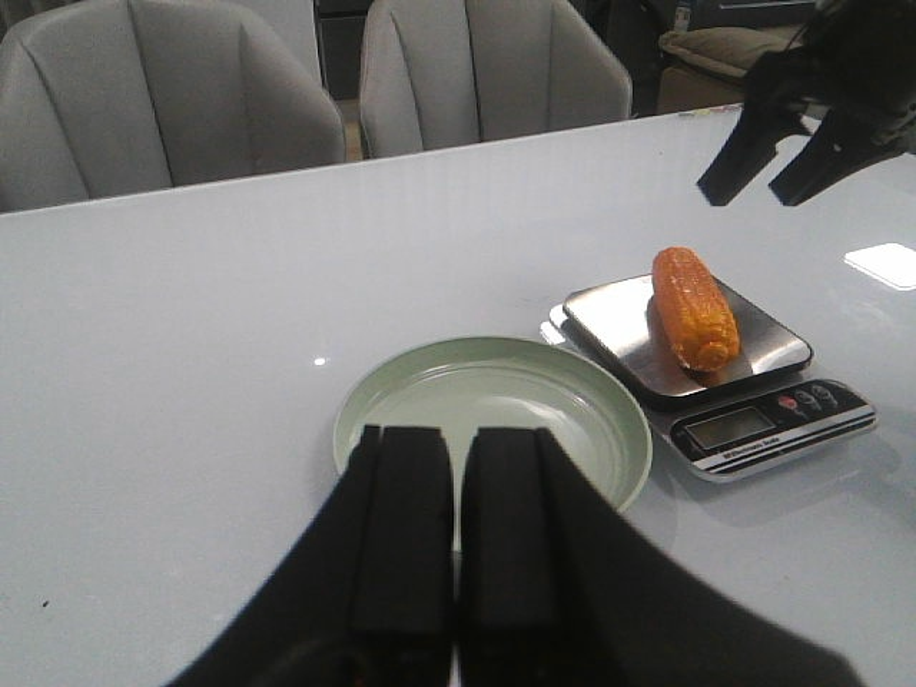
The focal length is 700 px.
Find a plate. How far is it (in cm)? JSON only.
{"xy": [460, 385], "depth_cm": 50.6}
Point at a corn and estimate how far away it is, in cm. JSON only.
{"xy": [697, 321], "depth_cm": 45.4}
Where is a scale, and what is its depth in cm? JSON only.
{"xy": [739, 421], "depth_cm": 45.1}
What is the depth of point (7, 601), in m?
0.374
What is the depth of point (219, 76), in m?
1.065
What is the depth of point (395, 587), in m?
0.076
